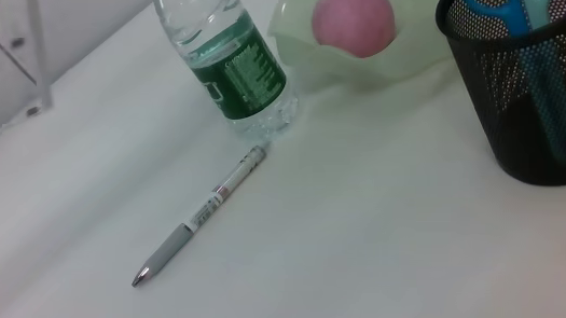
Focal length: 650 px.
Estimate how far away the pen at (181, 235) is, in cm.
47.8
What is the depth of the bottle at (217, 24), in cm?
47.7
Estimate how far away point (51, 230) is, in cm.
58.7
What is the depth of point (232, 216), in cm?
47.5
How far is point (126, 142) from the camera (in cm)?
63.7
